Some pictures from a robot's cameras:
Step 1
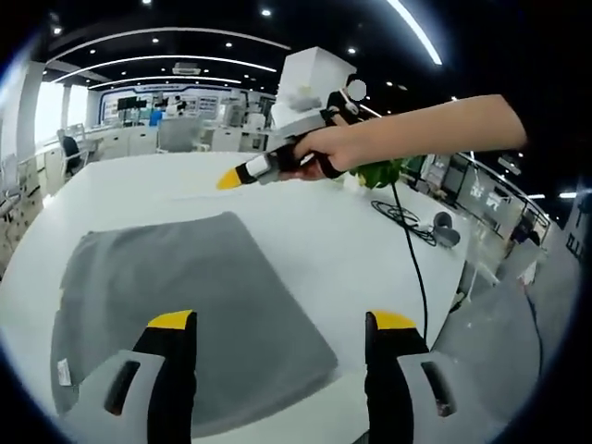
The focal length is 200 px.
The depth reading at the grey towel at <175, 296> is 8.6 in.
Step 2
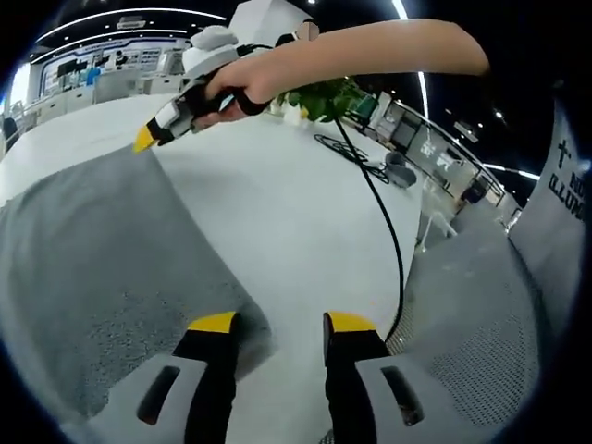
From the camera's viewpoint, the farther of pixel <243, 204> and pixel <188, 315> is pixel <243, 204>.
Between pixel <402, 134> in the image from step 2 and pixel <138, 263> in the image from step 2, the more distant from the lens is pixel <402, 134> in the image from step 2.
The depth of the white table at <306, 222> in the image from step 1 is 19.1 in.
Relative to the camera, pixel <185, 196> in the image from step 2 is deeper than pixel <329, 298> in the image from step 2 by 1.3 in.
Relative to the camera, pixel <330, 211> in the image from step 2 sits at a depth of 12.0 in.
